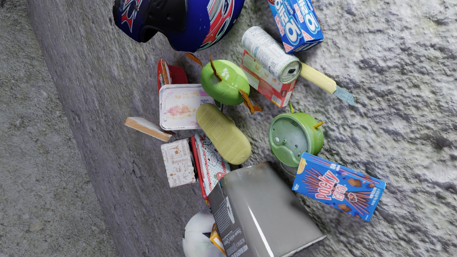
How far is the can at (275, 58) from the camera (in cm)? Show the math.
Edge pixels: (244, 32), (297, 77)
Real size across the line of sight: about 14.5 cm
Size in the image = sqrt((297 - 244)^2 + (77 - 32)^2) = 70 px
Focal length: about 330 px
Depth = focal length * real size / size in the image = 330 * 14.5 / 70 = 68.4 cm
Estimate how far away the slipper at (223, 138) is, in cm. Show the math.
Edge pixels: (198, 107), (246, 160)
Real size across the line of sight: about 19.2 cm
Size in the image = sqrt((246 - 198)^2 + (160 - 107)^2) = 72 px
Depth = focal length * real size / size in the image = 330 * 19.2 / 72 = 88.0 cm
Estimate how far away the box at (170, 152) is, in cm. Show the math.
Edge pixels: (139, 116), (188, 184)
Real size across the line of sight: about 25.0 cm
Size in the image = sqrt((188 - 139)^2 + (184 - 116)^2) = 84 px
Depth = focal length * real size / size in the image = 330 * 25.0 / 84 = 98.2 cm
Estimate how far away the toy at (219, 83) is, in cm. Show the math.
Edge pixels: (186, 53), (262, 110)
Real size across the line of sight: about 22.3 cm
Size in the image = sqrt((262 - 186)^2 + (110 - 53)^2) = 95 px
Depth = focal length * real size / size in the image = 330 * 22.3 / 95 = 77.5 cm
